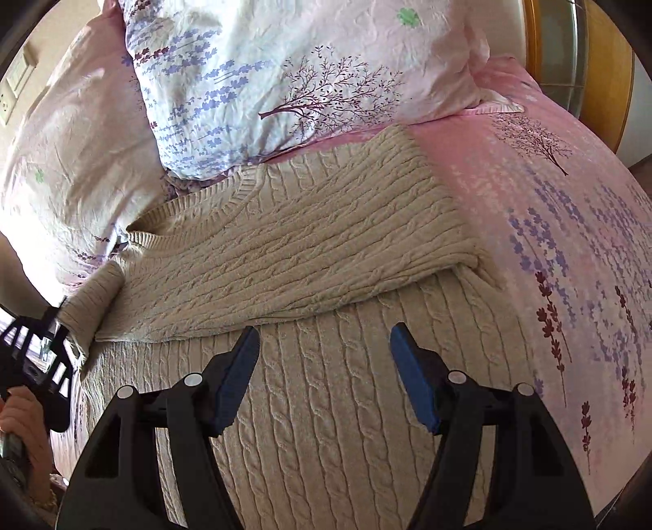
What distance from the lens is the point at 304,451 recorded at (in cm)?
11.6

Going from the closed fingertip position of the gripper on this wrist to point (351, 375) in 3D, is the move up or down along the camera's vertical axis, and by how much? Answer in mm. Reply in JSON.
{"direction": "down", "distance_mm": 27}

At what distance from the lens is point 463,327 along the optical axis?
12.5cm

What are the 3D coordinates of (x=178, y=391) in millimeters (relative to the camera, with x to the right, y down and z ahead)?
(-48, 41, 64)

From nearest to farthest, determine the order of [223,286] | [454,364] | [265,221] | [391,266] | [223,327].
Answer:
[454,364], [391,266], [223,327], [223,286], [265,221]

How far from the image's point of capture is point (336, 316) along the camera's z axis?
156 mm

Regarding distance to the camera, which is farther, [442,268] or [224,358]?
[442,268]

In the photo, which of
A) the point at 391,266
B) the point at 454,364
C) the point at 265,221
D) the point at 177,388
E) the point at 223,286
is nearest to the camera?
the point at 177,388

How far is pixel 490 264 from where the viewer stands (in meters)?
0.127

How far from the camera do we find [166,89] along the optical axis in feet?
0.547

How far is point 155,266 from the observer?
9.67 inches

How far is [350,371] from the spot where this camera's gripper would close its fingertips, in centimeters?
2.9

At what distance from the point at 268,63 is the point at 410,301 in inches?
8.95

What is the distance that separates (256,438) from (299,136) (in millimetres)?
268

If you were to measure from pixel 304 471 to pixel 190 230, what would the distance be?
256 millimetres

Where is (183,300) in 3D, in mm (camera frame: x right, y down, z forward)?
(-131, 33, 204)

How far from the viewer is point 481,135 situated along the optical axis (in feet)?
0.667

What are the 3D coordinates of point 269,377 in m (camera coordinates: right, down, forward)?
(-0.036, 0.072, 0.147)

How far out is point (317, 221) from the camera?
194 mm

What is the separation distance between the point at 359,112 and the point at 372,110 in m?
0.013

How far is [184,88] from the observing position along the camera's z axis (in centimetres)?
17.4

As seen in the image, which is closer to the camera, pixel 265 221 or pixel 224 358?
pixel 224 358

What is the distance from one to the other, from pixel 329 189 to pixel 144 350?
23.6cm

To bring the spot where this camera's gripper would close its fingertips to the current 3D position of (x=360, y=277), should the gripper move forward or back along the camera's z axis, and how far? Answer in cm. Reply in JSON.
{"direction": "forward", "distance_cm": 2.3}

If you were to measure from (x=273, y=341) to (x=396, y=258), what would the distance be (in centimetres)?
9.6

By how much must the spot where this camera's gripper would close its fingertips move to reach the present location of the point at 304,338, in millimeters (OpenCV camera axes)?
(-15, 10, 25)

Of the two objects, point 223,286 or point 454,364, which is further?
point 223,286
